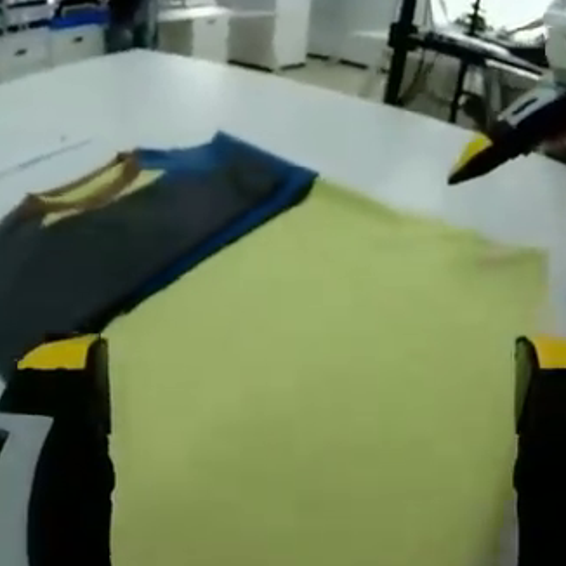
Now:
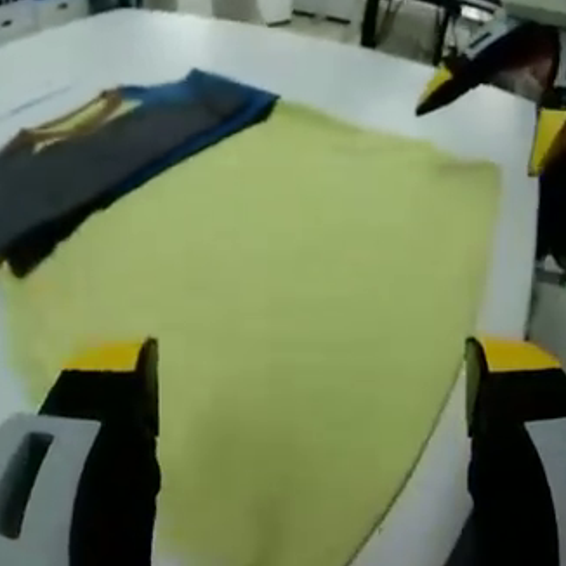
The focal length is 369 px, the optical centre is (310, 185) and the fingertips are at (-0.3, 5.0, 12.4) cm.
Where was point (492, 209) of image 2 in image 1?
[541, 307]
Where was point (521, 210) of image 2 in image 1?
out of view
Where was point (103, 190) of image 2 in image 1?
[125, 291]
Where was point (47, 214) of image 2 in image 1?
[61, 316]
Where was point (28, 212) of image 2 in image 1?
[38, 310]
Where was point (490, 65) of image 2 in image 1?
[533, 132]
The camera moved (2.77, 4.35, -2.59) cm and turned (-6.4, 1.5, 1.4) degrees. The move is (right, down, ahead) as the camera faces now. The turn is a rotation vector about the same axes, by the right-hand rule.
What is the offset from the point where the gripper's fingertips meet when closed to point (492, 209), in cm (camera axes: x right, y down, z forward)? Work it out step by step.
Same point in image 1: (541, 307)
Lens distortion: too large to triangulate
Estimated depth ≈ 27.3 cm
Right of the camera ≈ 14.7 cm
Down from the camera ≈ 1.9 cm
Offset = (right, down, depth) - fingertips = (14.7, 1.9, 27.3) - (-0.3, 5.0, 12.4) = (15.0, -3.1, 14.9) cm
Between the fingers? no
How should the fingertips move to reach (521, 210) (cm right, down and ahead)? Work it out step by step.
Same point in image 1: out of view, so can't triangulate
Estimated depth ≈ 27.7 cm
Right of the camera ≈ 18.0 cm
Down from the camera ≈ 2.2 cm
Offset = (right, down, depth) - fingertips = (18.0, 2.2, 27.7) - (-0.3, 5.0, 12.4) = (18.3, -2.8, 15.3) cm
Between the fingers? no
